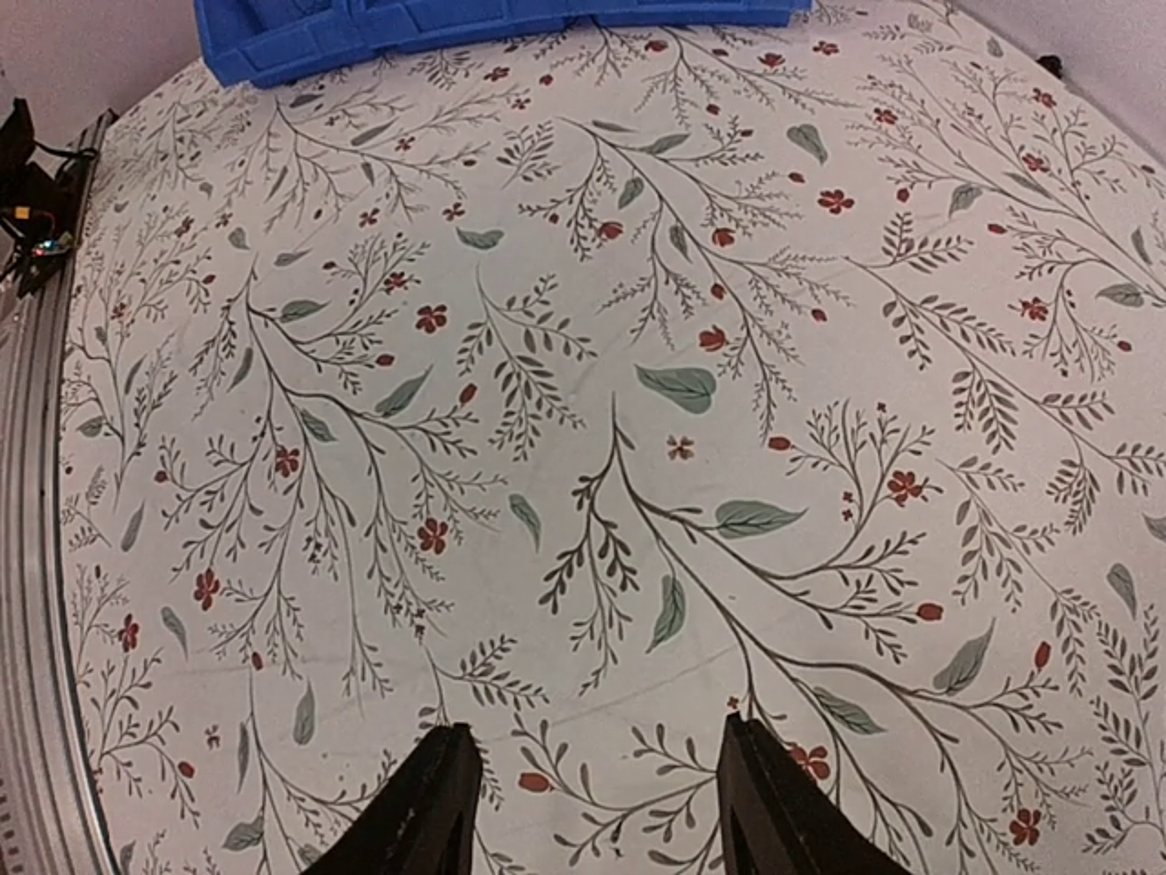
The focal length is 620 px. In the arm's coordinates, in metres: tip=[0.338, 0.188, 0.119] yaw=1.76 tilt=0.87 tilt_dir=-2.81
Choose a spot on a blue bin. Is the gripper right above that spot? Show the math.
Blue bin: at (474, 28)
Spot straight below the gripper: (652, 721)
Error right in the image ≈ -0.086 m
Error up in the image ≈ 0.402 m
Image right, in the arm's axes = (cos(yaw), sin(yaw)) = (cos(1.76), sin(1.76)) = (-0.188, 0.982)
Image up, in the arm's axes = (-sin(yaw), cos(yaw)) = (-0.982, -0.188)
Move = error right × image right + error up × image up = -0.086 × (-0.188, 0.982) + 0.402 × (-0.982, -0.188) = (-0.379, -0.160) m
New position = tip + move = (0.338, 0.188) + (-0.379, -0.160) = (-0.041, 0.028) m
Distance to move = √((-0.379)² + (-0.160)²) = 0.411 m
Lined up (within 0.02 m)? 0.411 ≥ 0.02, so no
